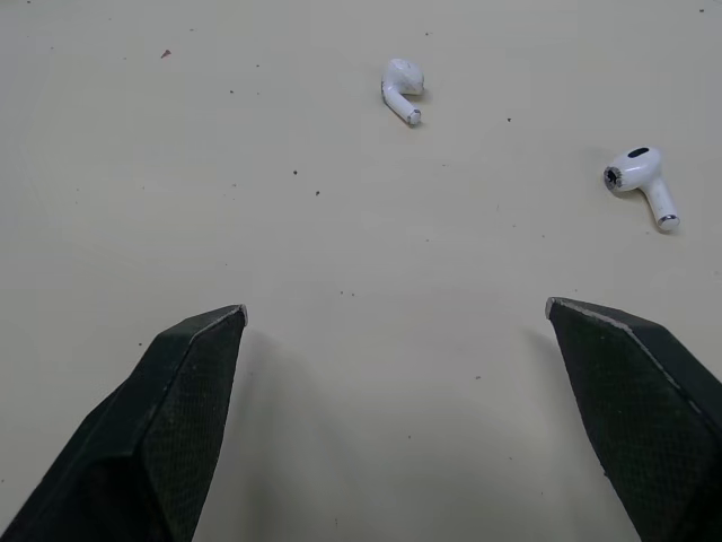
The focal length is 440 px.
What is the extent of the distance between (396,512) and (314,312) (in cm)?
5.3

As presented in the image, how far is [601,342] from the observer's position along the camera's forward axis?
0.265 feet

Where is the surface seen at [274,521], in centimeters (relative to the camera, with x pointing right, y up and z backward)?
(-2.0, -5.4, -9.7)

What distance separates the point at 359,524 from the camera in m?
0.10

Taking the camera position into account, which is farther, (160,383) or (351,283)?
(351,283)

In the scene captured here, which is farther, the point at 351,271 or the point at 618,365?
the point at 351,271

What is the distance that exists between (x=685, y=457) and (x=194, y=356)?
0.246 ft

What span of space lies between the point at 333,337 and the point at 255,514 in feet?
0.15

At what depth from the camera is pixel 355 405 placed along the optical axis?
109 millimetres

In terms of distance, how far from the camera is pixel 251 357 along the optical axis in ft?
0.38

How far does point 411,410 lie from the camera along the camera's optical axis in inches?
4.27

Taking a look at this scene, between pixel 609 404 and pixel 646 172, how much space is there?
0.10 metres

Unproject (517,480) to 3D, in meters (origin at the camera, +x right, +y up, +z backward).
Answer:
(0.035, -0.047, -0.099)

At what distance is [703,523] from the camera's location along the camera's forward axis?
2.37 inches

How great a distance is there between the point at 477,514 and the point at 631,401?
45mm

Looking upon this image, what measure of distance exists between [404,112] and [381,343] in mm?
93

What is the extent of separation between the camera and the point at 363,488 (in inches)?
3.96

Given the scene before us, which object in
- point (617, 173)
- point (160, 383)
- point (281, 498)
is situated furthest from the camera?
point (617, 173)

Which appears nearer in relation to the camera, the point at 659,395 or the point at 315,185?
the point at 659,395

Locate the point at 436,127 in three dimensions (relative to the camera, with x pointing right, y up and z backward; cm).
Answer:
(2.8, 5.7, -16.9)

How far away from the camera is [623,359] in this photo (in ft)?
0.24

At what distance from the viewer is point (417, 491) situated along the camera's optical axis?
0.328 feet

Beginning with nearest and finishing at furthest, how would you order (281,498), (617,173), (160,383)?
(160,383), (281,498), (617,173)
